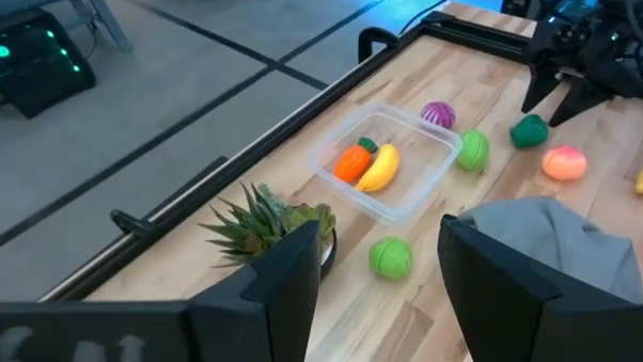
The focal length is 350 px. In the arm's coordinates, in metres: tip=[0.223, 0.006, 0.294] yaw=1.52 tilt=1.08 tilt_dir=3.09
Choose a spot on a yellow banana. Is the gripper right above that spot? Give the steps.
Yellow banana: at (380, 169)
Where the gripper would land: below the image
Offset right in the image ≈ 0.037 m
Offset up in the image ≈ 0.281 m
Image right, in the arm's axes = (cos(yaw), sin(yaw)) = (cos(1.52), sin(1.52)) = (0.051, 0.999)
Image up, in the arm's axes = (-sin(yaw), cos(yaw)) = (-0.999, 0.051)
Move = offset right · image right + offset up · image up = 0.037 · (0.051, 0.999) + 0.281 · (-0.999, 0.051) = (-0.279, 0.051) m
New position = tip + move = (0.223, 0.006) + (-0.279, 0.051) = (-0.056, 0.057) m
Distance to move = √((-0.279)² + 0.051²) = 0.284 m
Lined up (within 0.02 m)? 0.284 ≥ 0.02, so no
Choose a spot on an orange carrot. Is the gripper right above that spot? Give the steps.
Orange carrot: at (350, 160)
Where the gripper would land: below the image
Offset right in the image ≈ -0.006 m
Offset up in the image ≈ 0.297 m
Image right, in the arm's axes = (cos(yaw), sin(yaw)) = (cos(1.52), sin(1.52)) = (0.051, 0.999)
Image up, in the arm's axes = (-sin(yaw), cos(yaw)) = (-0.999, 0.051)
Move = offset right · image right + offset up · image up = -0.006 · (0.051, 0.999) + 0.297 · (-0.999, 0.051) = (-0.297, 0.009) m
New position = tip + move = (0.223, 0.006) + (-0.297, 0.009) = (-0.074, 0.015) m
Distance to move = √((-0.297)² + 0.009²) = 0.297 m
Lined up (within 0.02 m)? 0.297 ≥ 0.02, so no
